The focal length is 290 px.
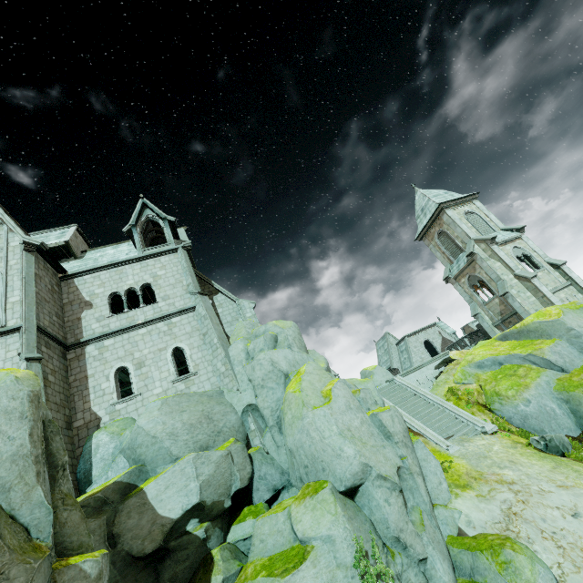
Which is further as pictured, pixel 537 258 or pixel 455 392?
pixel 537 258

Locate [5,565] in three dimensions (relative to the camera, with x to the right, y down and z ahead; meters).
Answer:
(-4.26, 4.07, 4.33)

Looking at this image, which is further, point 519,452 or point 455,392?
point 455,392

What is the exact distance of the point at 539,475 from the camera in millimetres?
11969

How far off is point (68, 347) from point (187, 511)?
477 inches

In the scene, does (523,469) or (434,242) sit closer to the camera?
(523,469)

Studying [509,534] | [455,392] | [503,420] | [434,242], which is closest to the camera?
[509,534]

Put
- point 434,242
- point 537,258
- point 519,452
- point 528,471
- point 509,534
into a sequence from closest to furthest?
point 509,534, point 528,471, point 519,452, point 537,258, point 434,242

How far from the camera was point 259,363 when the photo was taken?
15.1 meters

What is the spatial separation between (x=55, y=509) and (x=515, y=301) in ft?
105

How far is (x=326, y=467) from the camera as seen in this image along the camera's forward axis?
33.7 feet

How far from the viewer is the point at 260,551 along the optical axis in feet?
31.8

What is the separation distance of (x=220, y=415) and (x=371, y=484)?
7.59 meters

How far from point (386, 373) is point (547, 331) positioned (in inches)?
605

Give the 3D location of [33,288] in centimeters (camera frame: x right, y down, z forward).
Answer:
(-1358, -17, 1533)

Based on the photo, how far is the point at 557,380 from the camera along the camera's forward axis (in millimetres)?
16812

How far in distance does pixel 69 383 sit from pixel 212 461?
1034 centimetres

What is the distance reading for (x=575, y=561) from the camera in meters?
8.84

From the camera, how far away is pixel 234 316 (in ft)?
73.7

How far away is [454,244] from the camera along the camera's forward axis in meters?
31.4

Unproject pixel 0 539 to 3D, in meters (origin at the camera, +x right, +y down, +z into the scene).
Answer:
(-4.47, 3.81, 4.47)

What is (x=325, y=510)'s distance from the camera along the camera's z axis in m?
9.09

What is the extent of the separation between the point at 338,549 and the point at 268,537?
2.65 meters
